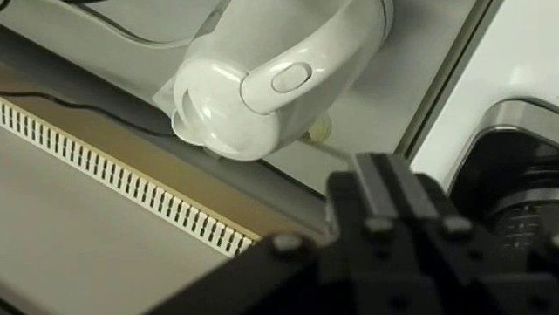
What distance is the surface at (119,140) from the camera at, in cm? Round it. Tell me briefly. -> 90 centimetres or so.
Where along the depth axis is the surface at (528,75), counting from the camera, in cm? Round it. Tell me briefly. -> 52 centimetres.
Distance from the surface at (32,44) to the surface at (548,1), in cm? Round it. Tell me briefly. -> I get 84 centimetres.
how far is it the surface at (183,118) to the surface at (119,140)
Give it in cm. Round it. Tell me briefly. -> Close to 33 centimetres.
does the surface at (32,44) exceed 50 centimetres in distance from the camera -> Yes
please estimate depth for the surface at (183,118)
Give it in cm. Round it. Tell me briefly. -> It's roughly 60 centimetres from the lens.
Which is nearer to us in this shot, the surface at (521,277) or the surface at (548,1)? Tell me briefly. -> The surface at (521,277) is closest.
